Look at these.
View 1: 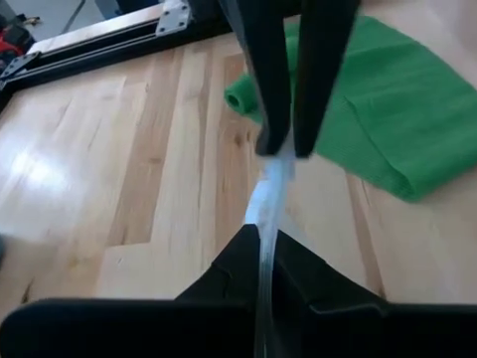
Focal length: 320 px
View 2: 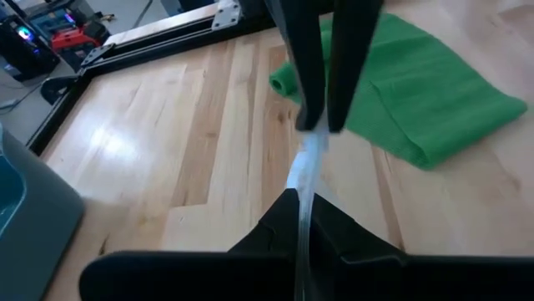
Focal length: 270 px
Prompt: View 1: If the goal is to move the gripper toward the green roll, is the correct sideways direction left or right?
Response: right

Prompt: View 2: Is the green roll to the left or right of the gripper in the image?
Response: right

